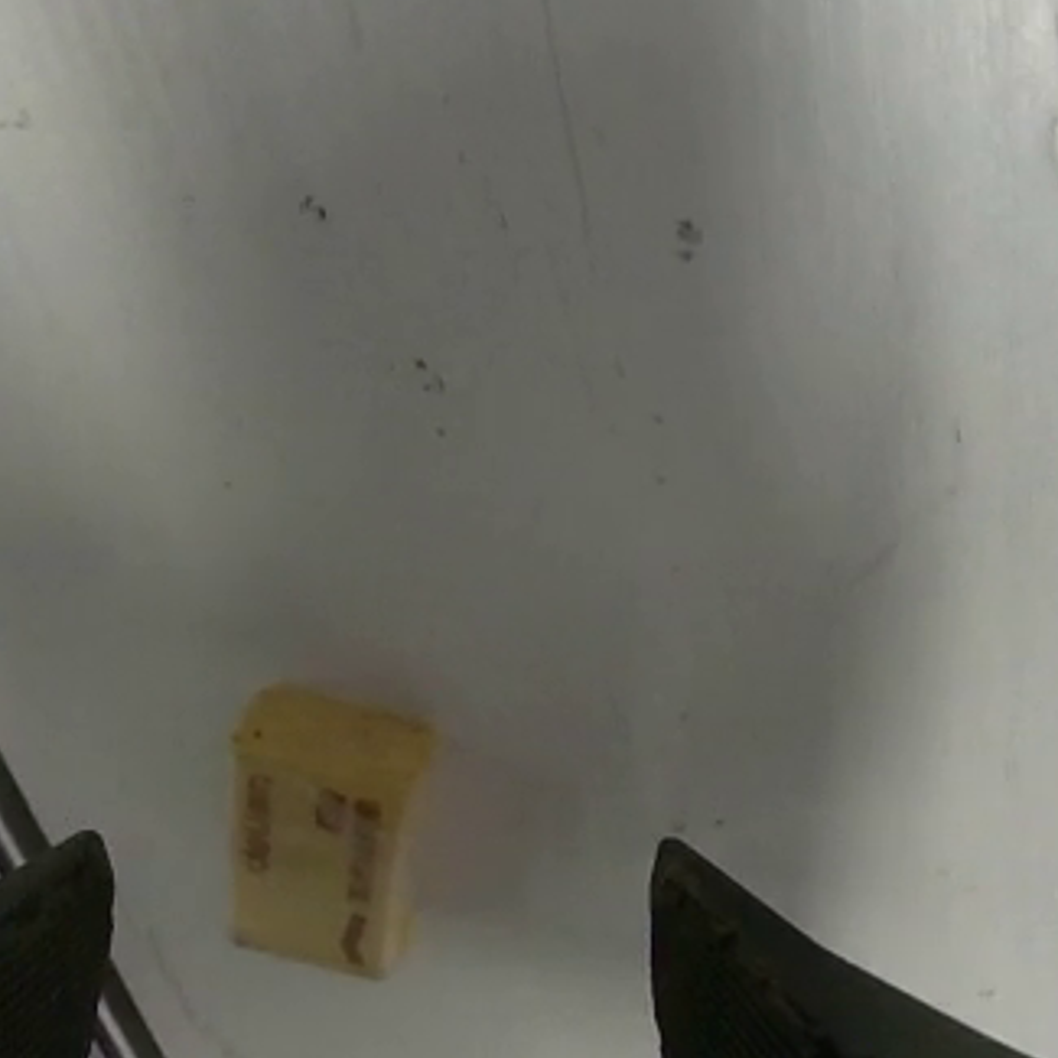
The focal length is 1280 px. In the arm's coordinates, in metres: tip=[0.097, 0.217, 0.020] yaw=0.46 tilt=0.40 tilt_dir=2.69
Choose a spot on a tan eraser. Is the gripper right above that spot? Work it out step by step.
Tan eraser: pixel (333, 831)
Where the gripper would land: (376, 864)
Gap right in the image ≈ -0.004 m
Gap up in the image ≈ 0.004 m
Image right, in the arm's axes = (cos(yaw), sin(yaw)) = (cos(0.46), sin(0.46)) = (0.896, 0.444)
Image up, in the arm's axes = (-sin(yaw), cos(yaw)) = (-0.444, 0.896)
Move = gap right × image right + gap up × image up = -0.004 × (0.896, 0.444) + 0.004 × (-0.444, 0.896) = (-0.005, 0.002) m
Goal = tip + move = (0.097, 0.217) + (-0.005, 0.002) = (0.092, 0.219) m
Length of the move = √((-0.005)² + 0.002²) = 0.005 m
Lined up (within 0.02 m)? 0.005 < 0.02, so yes
